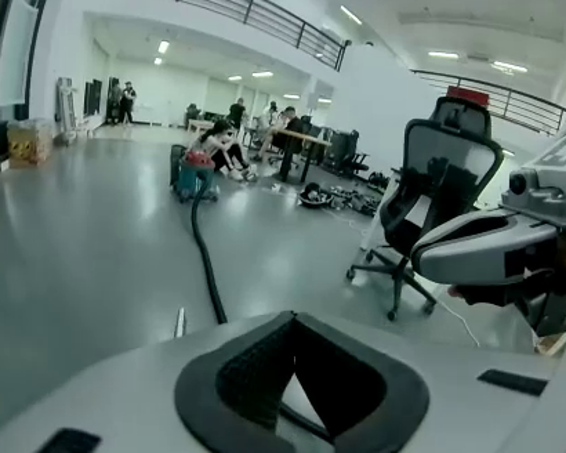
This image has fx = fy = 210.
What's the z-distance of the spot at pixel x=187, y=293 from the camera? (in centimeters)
Somewhere near 95.8cm.
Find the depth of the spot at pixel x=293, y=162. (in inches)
180.8in.
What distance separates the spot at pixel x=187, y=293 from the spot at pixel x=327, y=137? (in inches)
The distance is about 208.6in.
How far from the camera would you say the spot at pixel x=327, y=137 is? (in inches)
That's 204.5in.
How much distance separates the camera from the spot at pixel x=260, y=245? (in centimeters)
150.8cm or so.
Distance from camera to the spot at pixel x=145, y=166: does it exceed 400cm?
No
